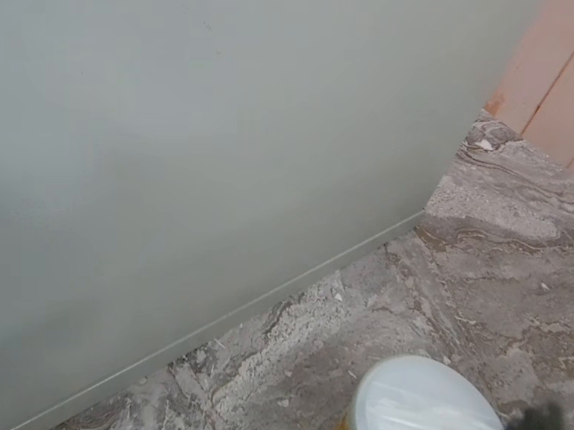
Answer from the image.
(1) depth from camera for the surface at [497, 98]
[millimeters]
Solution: approx. 736 mm
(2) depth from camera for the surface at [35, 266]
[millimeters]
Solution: approx. 194 mm
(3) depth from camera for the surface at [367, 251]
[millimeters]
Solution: approx. 437 mm
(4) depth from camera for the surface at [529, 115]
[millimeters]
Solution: approx. 711 mm
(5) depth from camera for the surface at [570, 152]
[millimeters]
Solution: approx. 690 mm
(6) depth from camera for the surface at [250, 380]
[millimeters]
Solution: approx. 336 mm
